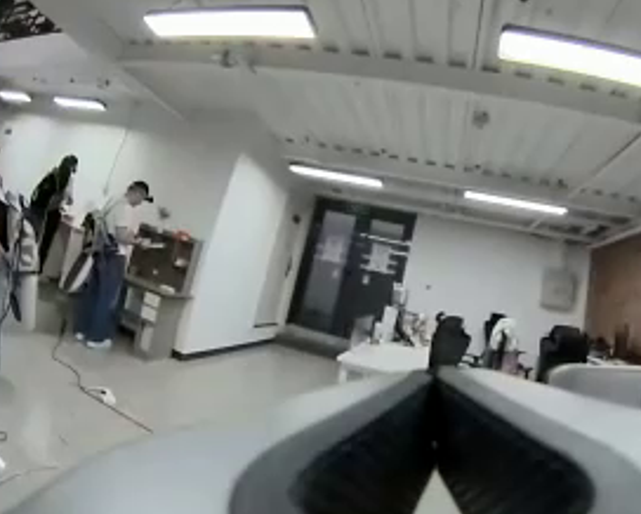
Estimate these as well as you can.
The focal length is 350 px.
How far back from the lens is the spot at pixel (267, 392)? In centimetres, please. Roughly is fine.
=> About 370 centimetres.
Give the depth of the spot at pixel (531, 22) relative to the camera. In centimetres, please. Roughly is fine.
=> About 149 centimetres.
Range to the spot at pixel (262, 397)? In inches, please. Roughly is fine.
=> About 139 inches.
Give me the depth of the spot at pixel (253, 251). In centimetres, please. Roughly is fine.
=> About 489 centimetres.
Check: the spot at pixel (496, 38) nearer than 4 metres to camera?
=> Yes.
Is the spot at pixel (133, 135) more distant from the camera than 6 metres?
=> No.
